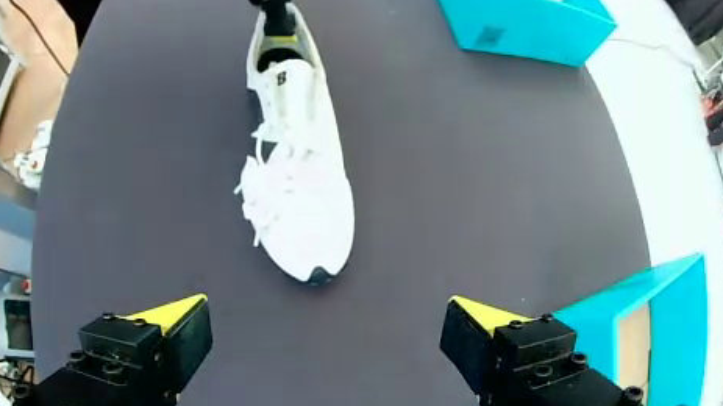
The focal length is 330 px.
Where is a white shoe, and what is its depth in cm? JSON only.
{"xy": [295, 189], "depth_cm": 29.0}
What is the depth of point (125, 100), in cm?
39.1
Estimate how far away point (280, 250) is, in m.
0.288
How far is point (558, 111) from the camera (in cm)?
44.2
